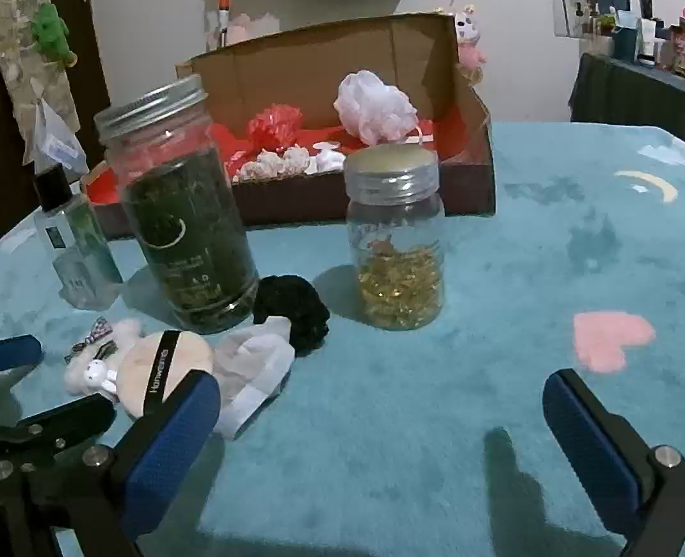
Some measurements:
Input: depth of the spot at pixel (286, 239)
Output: 27.6 centimetres
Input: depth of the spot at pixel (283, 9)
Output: 107.2 centimetres
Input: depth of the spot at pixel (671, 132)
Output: 55.0 centimetres
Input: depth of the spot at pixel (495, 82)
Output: 109.8 centimetres
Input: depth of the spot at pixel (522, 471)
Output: 11.7 centimetres
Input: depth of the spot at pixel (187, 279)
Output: 18.6 centimetres
